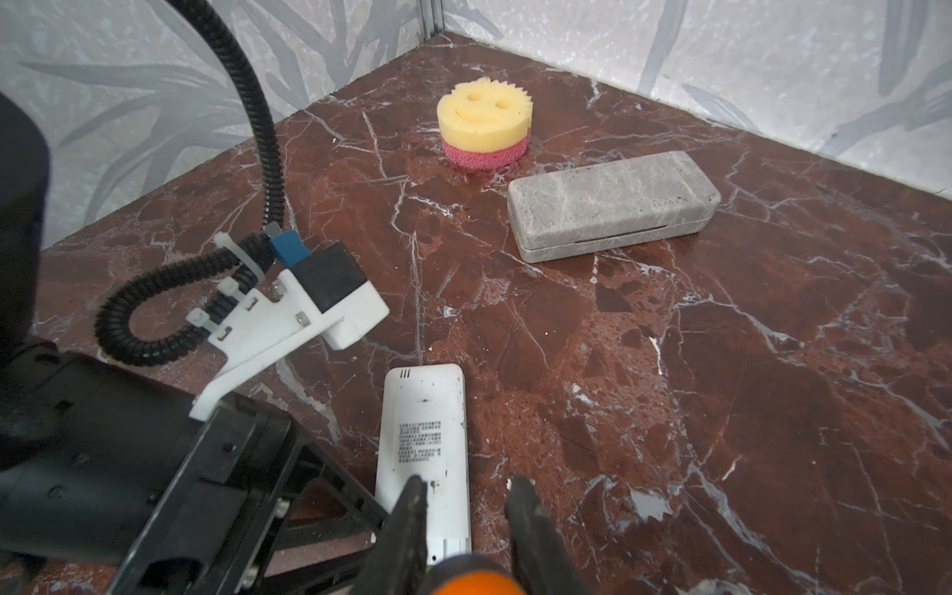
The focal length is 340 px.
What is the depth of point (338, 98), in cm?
46.6
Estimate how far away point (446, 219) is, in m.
0.32
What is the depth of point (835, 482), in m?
0.19
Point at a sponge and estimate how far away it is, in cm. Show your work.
Pixel: (484, 114)
Endpoints: (439, 123), (530, 123)
Span in pixels = 530 - 439 = 91 px
Physical span ≈ 9.4 cm
Distance from the camera = focal length * physical span / span in pixels = 340 * 9.4 / 91 = 35.1 cm
